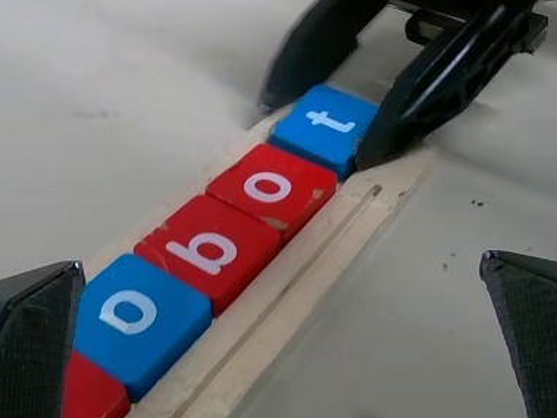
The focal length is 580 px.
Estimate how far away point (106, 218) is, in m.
0.185
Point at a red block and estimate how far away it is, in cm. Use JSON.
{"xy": [209, 245], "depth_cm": 16.3}
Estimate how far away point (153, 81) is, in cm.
24.3
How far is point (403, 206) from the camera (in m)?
0.185
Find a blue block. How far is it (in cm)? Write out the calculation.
Pixel: (140, 317)
Endpoints: (94, 362), (173, 278)
Apparent span = √((173 - 94)² + (362 - 278)²) = 115 px
True span ≈ 3.0 cm
Depth = focal length · true span / apparent span = 580 · 3.0 / 115 = 15.1 cm
